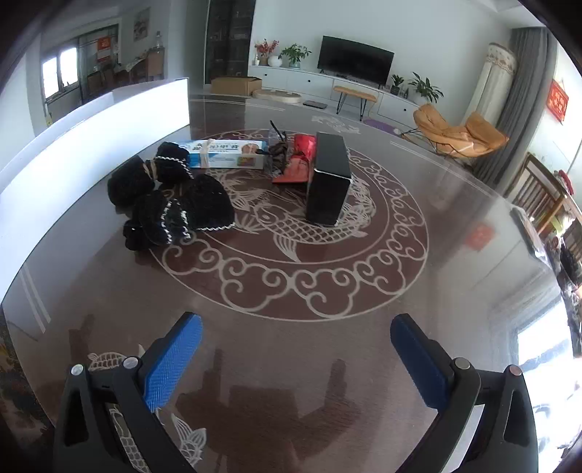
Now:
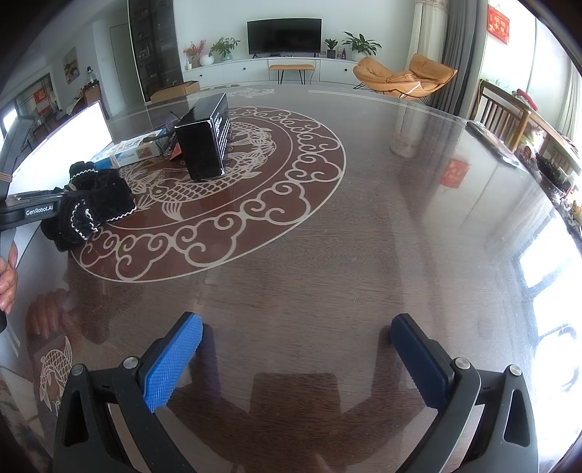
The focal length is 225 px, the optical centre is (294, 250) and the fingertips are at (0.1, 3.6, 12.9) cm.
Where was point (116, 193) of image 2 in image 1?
[224, 205]
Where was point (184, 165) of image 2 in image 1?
[291, 197]
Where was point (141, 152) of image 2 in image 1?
[242, 161]
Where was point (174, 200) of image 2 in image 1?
[286, 235]
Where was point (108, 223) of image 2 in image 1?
[205, 232]
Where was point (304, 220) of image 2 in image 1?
[401, 293]
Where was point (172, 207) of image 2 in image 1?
[286, 243]
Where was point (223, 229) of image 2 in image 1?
[341, 284]
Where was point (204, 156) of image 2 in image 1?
[330, 205]
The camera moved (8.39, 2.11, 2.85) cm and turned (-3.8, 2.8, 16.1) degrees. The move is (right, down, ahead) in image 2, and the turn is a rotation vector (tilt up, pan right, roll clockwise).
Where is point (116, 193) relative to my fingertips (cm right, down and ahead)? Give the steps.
Match in image 1: (224, 205)
Lens distortion: too large to triangulate
Estimated depth ≈ 15.2 cm
Right of the camera ≈ -16.4 cm
Down from the camera ≈ -5.2 cm
Offset = (right, down, depth) - fingertips = (-16.4, -5.2, 15.2) - (0.1, 3.6, 12.9) = (-16.5, -8.8, 2.3) cm
Is that point where the fingertips would close? no
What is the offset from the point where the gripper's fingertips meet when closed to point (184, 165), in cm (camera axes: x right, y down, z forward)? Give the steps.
Match in image 1: (291, 197)
Lens distortion: too large to triangulate
Estimated depth ≈ 20.7 cm
Right of the camera ≈ -11.9 cm
Down from the camera ≈ -9.1 cm
Offset = (right, down, depth) - fingertips = (-11.9, -9.1, 20.7) - (0.1, 3.6, 12.9) = (-12.0, -12.7, 7.8) cm
Is that point where the fingertips would close? no
